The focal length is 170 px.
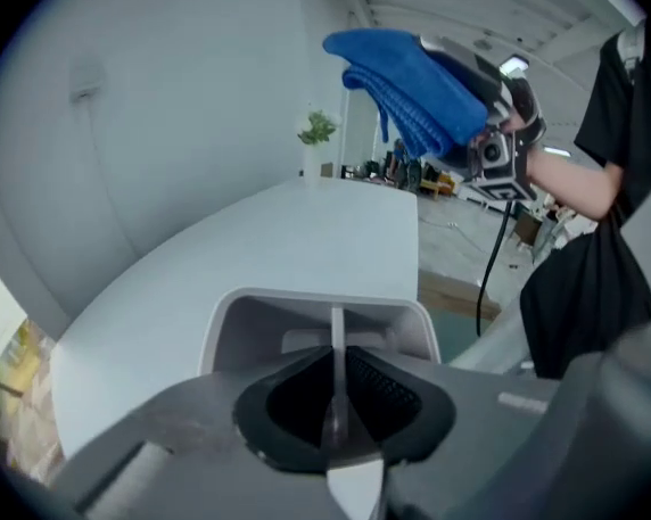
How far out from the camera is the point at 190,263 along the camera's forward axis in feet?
1.08

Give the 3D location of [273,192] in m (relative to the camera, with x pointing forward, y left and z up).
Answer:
(0.679, 0.216, 0.278)

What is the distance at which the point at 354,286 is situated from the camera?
29.1 cm

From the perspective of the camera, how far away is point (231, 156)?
0.62m

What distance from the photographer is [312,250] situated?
0.37m

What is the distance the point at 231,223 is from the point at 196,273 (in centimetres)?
21.1

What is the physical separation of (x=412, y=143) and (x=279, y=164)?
96.2 cm

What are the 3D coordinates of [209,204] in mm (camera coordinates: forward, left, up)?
(609, 463, 222)

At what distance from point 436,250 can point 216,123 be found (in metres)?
1.99

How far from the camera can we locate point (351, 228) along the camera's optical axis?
0.45 metres

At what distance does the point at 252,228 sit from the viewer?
445 mm

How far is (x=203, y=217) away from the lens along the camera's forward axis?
23.49 inches

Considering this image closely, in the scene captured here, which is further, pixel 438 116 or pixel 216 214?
pixel 216 214

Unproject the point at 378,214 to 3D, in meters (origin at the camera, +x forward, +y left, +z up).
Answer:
(0.533, -0.171, 0.148)

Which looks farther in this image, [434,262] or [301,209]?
[434,262]

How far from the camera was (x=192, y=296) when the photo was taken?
0.858ft

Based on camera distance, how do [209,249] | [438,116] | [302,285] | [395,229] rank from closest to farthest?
[438,116], [302,285], [209,249], [395,229]

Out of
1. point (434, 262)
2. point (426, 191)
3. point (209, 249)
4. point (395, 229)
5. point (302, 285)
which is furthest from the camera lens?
point (426, 191)

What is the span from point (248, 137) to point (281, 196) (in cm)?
35.2

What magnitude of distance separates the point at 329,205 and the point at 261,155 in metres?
0.50

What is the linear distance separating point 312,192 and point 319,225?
0.935 feet

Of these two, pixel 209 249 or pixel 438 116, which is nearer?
pixel 438 116

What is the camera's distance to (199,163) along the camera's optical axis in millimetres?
509
